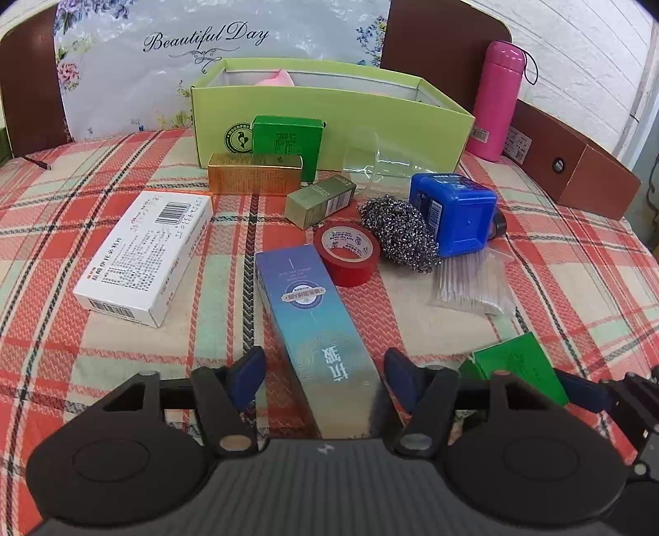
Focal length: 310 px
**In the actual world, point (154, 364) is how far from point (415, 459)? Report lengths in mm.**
147 millimetres

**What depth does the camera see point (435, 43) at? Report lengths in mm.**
320 millimetres

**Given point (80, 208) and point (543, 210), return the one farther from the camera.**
point (543, 210)

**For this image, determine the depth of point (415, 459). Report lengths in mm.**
56 millimetres

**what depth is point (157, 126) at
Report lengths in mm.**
363 millimetres

